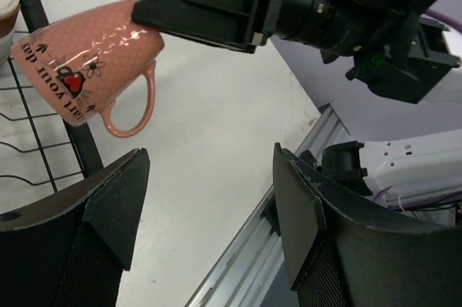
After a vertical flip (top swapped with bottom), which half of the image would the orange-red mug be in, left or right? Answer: left
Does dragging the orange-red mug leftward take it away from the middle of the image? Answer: yes
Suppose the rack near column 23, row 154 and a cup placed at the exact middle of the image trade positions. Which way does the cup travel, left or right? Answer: left
